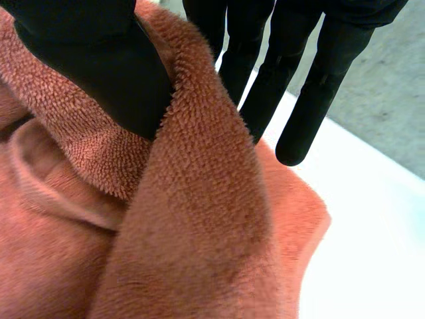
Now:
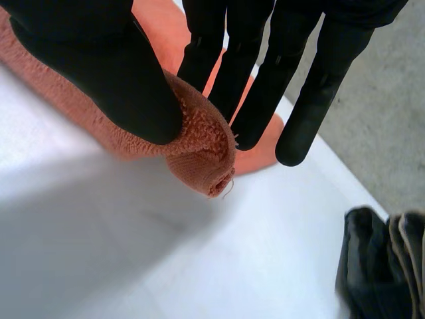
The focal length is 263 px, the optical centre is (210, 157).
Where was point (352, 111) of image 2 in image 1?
[401, 120]
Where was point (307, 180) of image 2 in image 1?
[388, 190]
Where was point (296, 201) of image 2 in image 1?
[391, 209]
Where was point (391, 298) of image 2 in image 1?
out of view
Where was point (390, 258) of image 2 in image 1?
out of view
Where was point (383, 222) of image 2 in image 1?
out of view
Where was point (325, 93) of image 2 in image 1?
on the gripper
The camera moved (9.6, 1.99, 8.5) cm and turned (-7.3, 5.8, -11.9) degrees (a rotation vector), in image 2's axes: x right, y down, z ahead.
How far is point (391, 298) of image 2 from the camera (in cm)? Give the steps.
Same point in image 1: out of view, so can't triangulate
Depth by eye ≈ 20.4 cm
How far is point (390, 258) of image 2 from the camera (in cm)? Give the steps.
Same point in image 1: out of view, so can't triangulate
Depth by eye ≈ 25.6 cm
